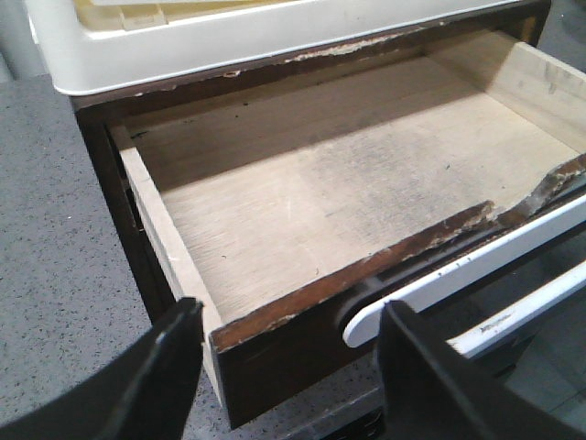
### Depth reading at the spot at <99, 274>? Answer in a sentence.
The image puts the spot at <99, 274> at a depth of 41.0 cm.

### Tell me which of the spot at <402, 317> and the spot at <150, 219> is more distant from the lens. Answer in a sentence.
Seen from the camera, of the spot at <402, 317> and the spot at <150, 219> the further one is the spot at <150, 219>.

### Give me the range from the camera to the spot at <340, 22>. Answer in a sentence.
The spot at <340, 22> appears at a camera distance of 27.3 cm.

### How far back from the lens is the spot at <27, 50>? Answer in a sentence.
From where the picture was taken, the spot at <27, 50> is about 65.8 cm away.

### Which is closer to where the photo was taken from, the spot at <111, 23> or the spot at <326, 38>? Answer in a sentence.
In the depth comparison of the spot at <111, 23> and the spot at <326, 38>, the closer one is the spot at <111, 23>.

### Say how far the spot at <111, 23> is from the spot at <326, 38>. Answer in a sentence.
Between the spot at <111, 23> and the spot at <326, 38>, the distance is 12.2 cm.

